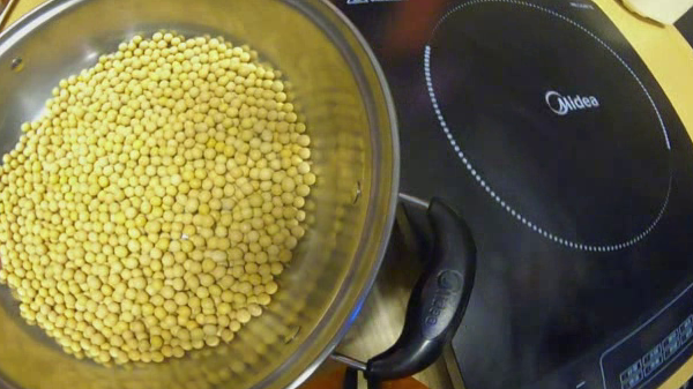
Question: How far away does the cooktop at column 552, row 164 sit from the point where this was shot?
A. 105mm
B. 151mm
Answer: B

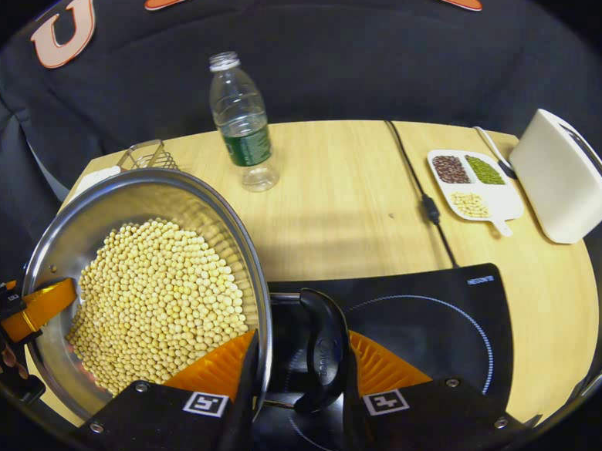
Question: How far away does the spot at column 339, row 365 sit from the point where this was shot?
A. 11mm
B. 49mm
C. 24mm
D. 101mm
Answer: D

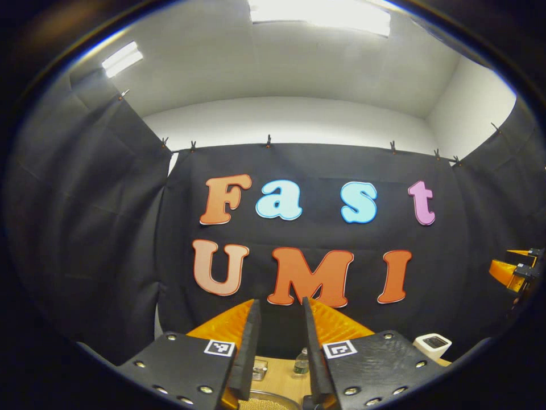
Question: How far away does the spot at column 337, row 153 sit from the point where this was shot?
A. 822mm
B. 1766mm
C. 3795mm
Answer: A

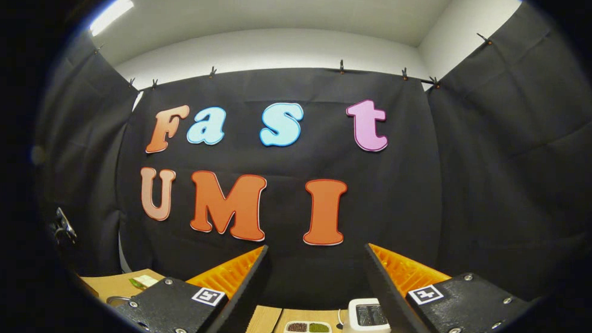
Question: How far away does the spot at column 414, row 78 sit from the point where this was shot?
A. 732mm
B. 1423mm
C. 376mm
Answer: A

